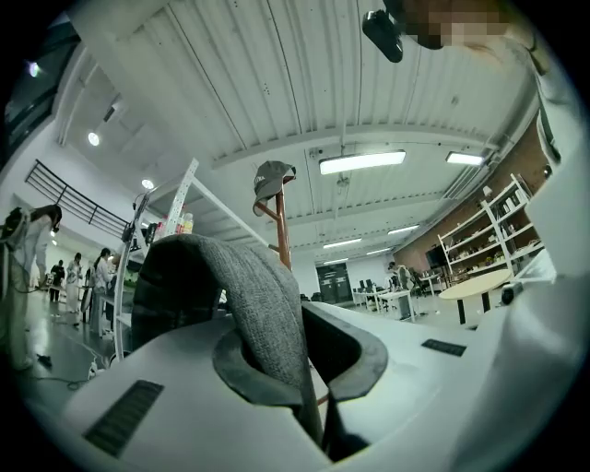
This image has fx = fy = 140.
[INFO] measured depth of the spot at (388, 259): 4.81 meters.
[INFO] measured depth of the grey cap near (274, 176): 0.46 meters.
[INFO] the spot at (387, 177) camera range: 2.29 meters.
